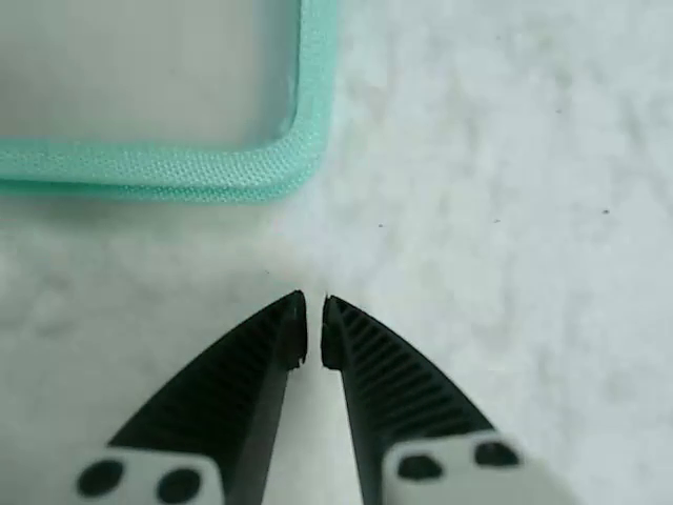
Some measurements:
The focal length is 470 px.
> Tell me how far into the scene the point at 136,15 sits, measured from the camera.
163 millimeters.
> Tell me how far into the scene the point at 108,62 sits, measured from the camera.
161 millimeters.
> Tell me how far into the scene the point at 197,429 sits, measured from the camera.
89 millimeters.
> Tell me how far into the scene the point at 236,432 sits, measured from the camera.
88 millimeters.
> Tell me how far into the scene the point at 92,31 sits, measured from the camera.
162 millimeters.
